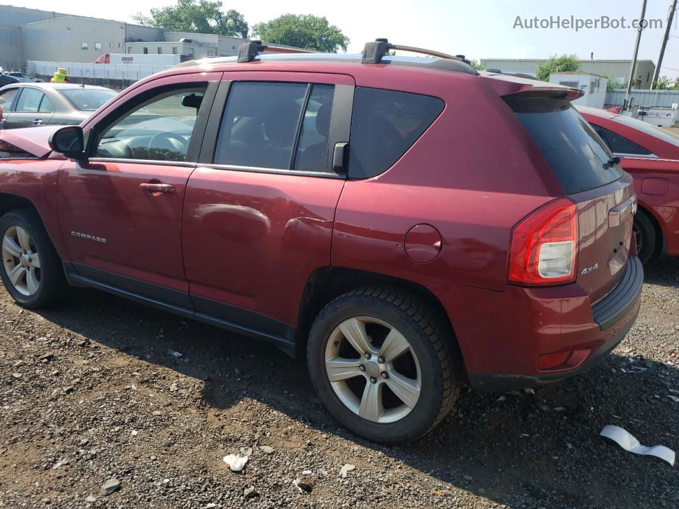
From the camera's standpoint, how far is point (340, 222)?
2948 millimetres

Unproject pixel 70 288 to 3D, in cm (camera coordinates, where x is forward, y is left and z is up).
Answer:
(468, 207, -26)

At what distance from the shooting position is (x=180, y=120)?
3.81 meters

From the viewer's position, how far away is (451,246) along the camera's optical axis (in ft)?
8.78

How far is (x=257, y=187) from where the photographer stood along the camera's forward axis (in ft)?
10.6

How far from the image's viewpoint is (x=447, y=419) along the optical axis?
3.36 m

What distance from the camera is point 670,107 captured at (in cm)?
3455

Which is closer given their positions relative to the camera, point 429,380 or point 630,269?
point 429,380

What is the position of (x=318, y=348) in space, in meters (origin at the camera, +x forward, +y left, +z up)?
(3.17, 0.11, -0.49)

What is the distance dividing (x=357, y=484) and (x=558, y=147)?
1.82m

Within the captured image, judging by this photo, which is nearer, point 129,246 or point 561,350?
point 561,350

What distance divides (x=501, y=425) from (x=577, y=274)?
1.07m

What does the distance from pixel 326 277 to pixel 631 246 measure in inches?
75.2

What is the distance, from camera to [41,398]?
339cm

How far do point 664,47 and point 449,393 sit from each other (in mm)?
41210

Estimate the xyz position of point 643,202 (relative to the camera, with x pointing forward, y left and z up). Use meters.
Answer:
(5.98, -2.94, 0.51)

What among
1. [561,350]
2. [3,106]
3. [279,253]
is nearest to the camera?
[561,350]

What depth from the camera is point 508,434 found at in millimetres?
3261

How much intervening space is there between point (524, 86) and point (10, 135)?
3815mm

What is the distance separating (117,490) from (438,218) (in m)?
1.86

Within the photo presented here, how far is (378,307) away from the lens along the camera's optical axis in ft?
9.51

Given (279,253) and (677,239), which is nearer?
(279,253)

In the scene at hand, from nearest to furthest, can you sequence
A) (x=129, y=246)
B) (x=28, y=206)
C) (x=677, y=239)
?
(x=129, y=246) → (x=28, y=206) → (x=677, y=239)
